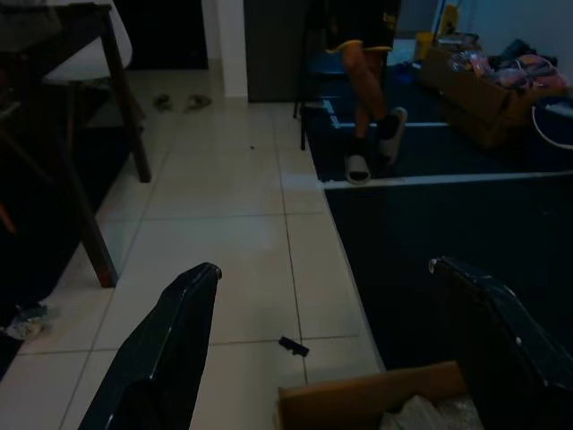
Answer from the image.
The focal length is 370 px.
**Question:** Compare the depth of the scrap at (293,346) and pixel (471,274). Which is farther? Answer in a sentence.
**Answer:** The farther one is the scrap at (293,346).

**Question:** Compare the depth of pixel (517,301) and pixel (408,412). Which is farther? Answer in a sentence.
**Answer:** The farther one is pixel (408,412).

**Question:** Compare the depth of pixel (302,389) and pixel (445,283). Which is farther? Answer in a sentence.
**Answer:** The farther one is pixel (302,389).

